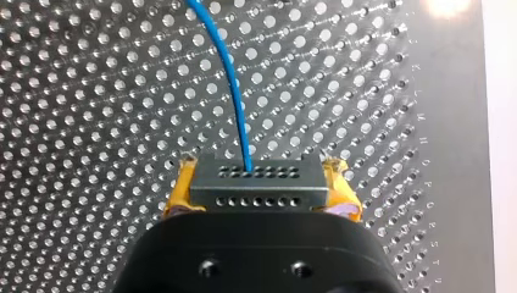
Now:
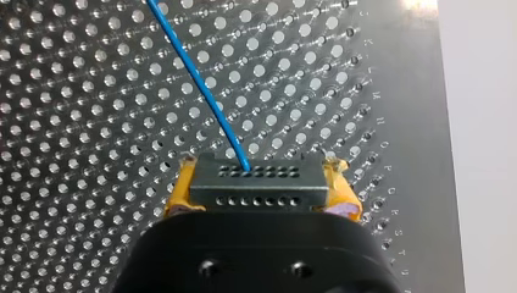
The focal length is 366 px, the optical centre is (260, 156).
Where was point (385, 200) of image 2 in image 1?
[424, 214]
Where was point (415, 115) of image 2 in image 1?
[457, 136]
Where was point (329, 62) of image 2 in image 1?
[376, 84]
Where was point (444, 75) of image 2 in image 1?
[487, 99]
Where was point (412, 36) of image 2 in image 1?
[458, 61]
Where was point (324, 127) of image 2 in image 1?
[368, 145]
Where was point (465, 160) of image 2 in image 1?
[502, 179]
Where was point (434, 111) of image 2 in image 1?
[476, 133]
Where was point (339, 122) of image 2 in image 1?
[383, 140]
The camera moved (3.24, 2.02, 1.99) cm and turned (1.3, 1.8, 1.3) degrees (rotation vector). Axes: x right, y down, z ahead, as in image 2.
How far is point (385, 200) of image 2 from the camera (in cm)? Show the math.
Same point in image 1: (424, 214)
Lens distortion: small
With the camera's turn undone = (424, 214) rotated by (-1.3, -1.8, -1.3) degrees = (412, 218)
Parallax in x = 412 - 385 = 27 px
Pixels from centre = 412 - 260 = 152 px
Depth = (focal length * move right - pixels from centre * move ahead) / parallax = (366 * 3.24 - 152 * 1.99) / 27 = (1185.84 - 302.48) / 27 = 883.36 / 27 = 32.7 cm
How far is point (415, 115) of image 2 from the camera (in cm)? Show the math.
Same point in image 1: (457, 136)
Lens distortion: small
With the camera's turn undone = (457, 136) rotated by (-1.3, -1.8, -1.3) degrees = (442, 140)
Parallax in x = 442 - 415 = 27 px
Pixels from centre = 442 - 260 = 182 px
Depth = (focal length * move right - pixels from centre * move ahead) / parallax = (366 * 3.24 - 182 * 1.99) / 27 = (1185.84 - 362.18) / 27 = 823.66 / 27 = 30.5 cm
